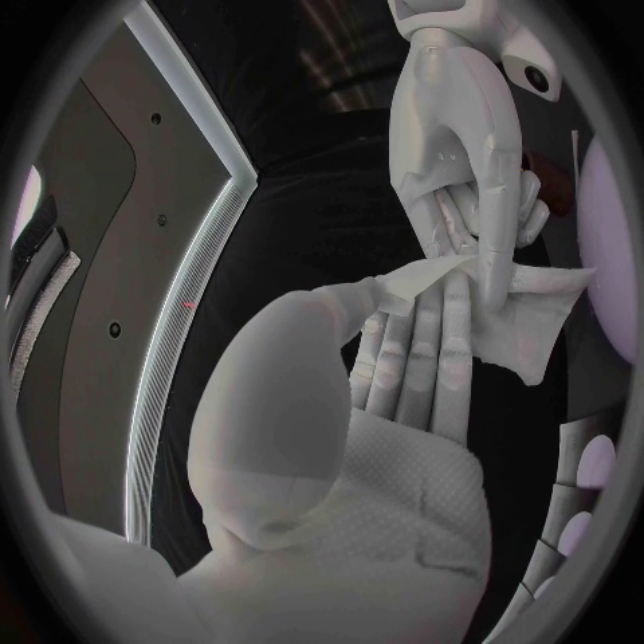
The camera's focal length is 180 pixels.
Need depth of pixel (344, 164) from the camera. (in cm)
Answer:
102.3 centimetres
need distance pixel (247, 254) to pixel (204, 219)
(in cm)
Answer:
47.7 centimetres
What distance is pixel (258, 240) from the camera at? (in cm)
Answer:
109.8 centimetres
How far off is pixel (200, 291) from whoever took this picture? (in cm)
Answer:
115.6 centimetres
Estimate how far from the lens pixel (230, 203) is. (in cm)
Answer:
127.9 centimetres
